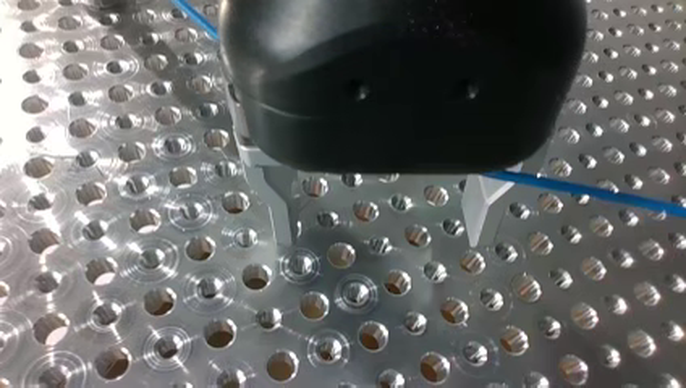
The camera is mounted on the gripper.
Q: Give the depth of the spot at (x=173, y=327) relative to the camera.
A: approx. 141 millimeters
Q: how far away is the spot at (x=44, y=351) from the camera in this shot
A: approx. 132 millimeters
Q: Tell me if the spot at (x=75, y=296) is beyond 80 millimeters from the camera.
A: yes
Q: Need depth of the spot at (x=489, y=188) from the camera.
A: approx. 147 millimeters
